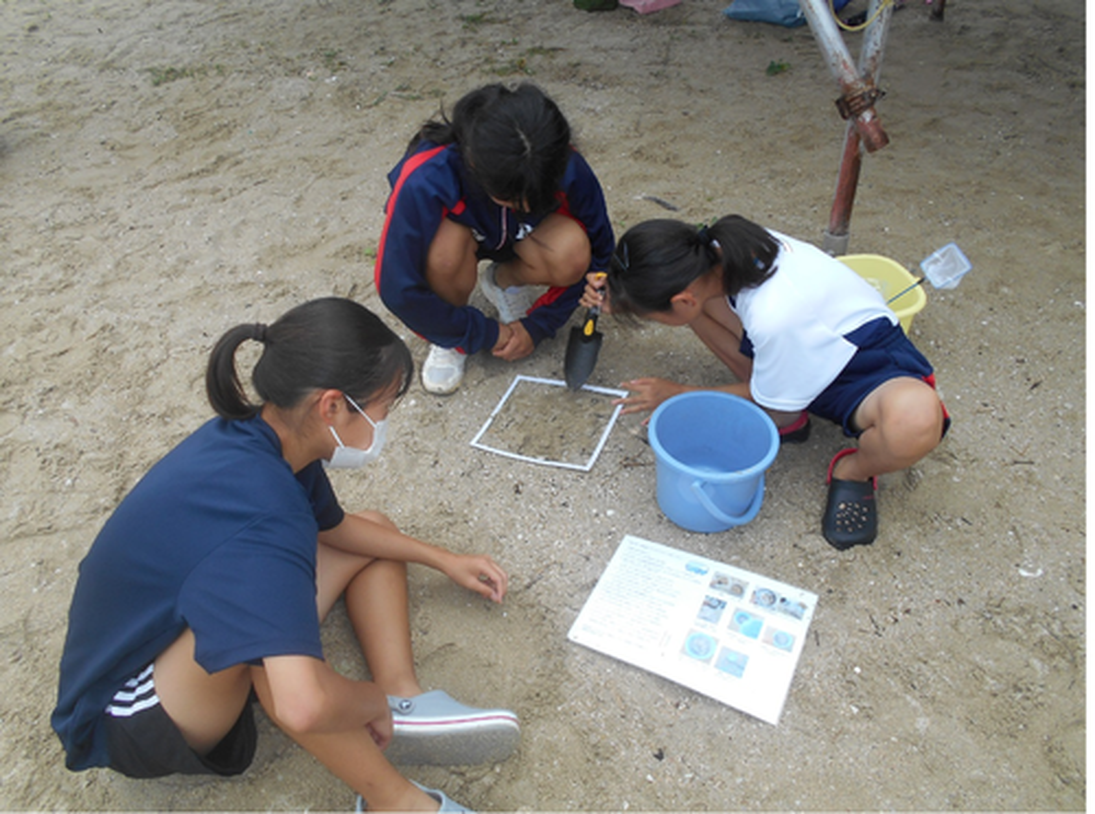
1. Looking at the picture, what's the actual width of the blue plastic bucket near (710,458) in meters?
Approximately 0.3 metres.
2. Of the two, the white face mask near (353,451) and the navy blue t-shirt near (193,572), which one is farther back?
Probably the white face mask.
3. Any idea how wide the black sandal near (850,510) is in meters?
Roughly 0.1 metres.
